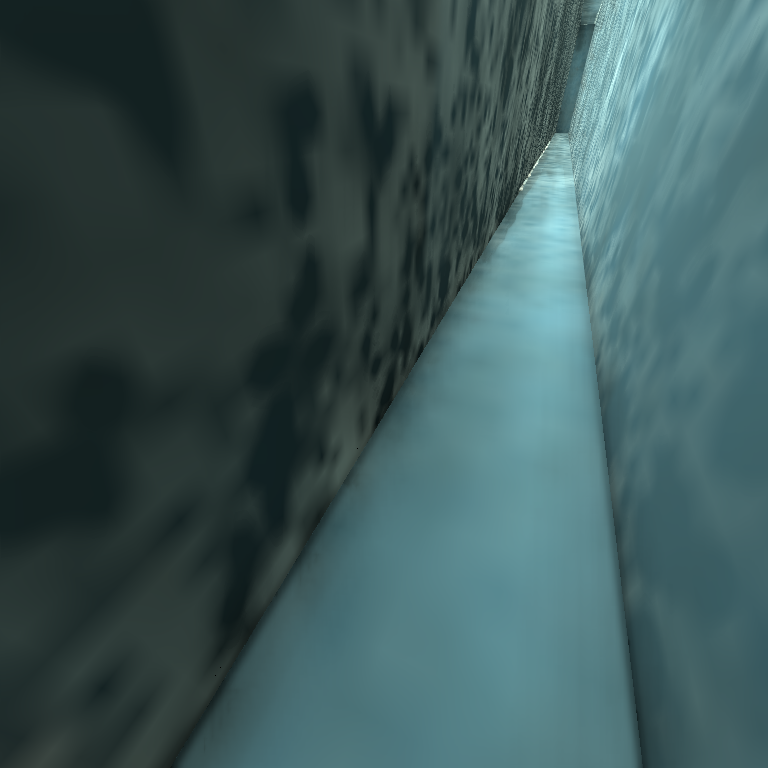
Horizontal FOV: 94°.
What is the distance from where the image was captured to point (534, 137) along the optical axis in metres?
1.119

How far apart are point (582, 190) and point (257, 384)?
3.185 feet

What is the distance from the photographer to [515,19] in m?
0.399

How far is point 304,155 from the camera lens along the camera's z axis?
0.382 ft

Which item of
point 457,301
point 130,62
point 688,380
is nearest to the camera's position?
point 130,62

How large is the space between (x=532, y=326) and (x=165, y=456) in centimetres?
36.4

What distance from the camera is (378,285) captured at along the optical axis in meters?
0.200

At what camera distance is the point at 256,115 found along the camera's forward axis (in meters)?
0.095

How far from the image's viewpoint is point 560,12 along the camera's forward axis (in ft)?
3.190

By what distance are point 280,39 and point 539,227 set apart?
732 mm

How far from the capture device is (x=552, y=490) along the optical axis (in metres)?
0.212

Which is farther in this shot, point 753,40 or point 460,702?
point 753,40

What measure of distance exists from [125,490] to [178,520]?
2.2cm

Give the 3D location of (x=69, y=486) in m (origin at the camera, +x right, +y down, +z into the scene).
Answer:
(-0.064, 0.021, 0.072)

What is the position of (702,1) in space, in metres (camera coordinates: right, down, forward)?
(0.232, -0.279, 0.260)

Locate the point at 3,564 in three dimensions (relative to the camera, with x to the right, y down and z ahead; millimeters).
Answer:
(-69, 33, 64)

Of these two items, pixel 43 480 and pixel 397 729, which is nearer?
pixel 43 480

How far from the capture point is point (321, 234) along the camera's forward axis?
136mm

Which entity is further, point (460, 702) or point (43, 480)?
point (460, 702)

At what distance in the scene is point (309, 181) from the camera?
122 millimetres

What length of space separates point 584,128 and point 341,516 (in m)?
1.685

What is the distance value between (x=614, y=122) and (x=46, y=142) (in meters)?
0.758

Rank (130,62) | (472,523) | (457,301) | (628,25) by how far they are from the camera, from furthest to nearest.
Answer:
(628,25) → (457,301) → (472,523) → (130,62)
